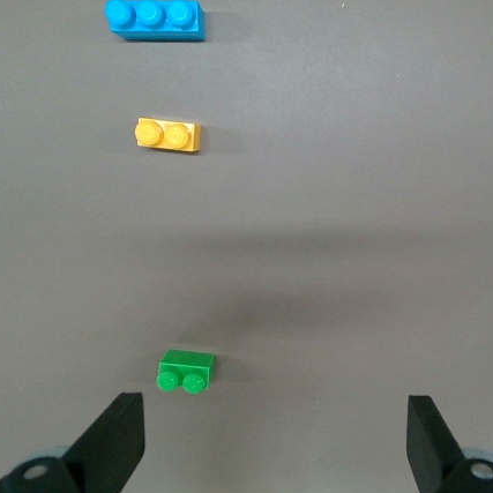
For the TCP to aim directly at the blue brick at (147, 19), the required in-plane correction is 0.15m to the left and 0.26m up.
For the TCP to aim directly at the yellow block at (157, 134), the required in-plane correction is 0.15m to the left and 0.14m up.
The approach-axis offset between the TCP and the blue brick at (147, 19) is 0.32m.
Right now, the small green two-stud plastic brick at (188, 368) is 0.42m from the gripper tips.
Along the tool axis, the yellow block at (157, 134) sits beyond the tool tip by 0.34m.
